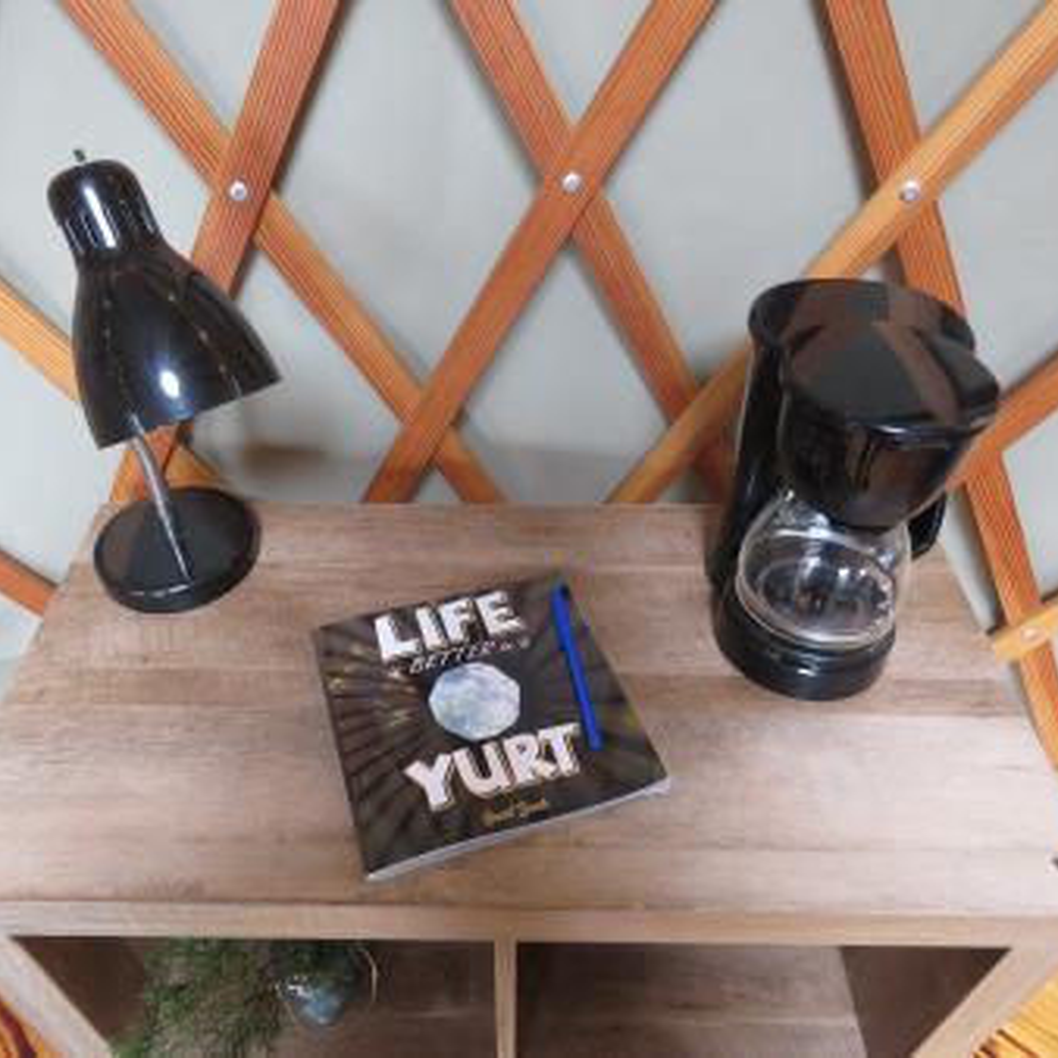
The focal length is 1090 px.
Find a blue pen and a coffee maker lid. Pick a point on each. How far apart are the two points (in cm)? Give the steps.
Blue pen: pixel (574, 665), depth ≈ 78.6 cm
Coffee maker lid: pixel (849, 305), depth ≈ 71.9 cm
Gap across the image ≈ 30.4 cm
Depth gap = 78.6 - 71.9 = 6.7 cm
Straight-line distance = √(gap across the image² + depth gap²) = √(30.4² + 6.7²) = 31.1 cm
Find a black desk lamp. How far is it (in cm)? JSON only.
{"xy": [151, 386], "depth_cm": 66.3}
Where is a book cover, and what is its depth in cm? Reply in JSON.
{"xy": [474, 721], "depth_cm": 75.4}
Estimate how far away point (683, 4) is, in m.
0.790
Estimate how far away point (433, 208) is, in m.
0.934
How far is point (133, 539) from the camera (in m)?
0.878
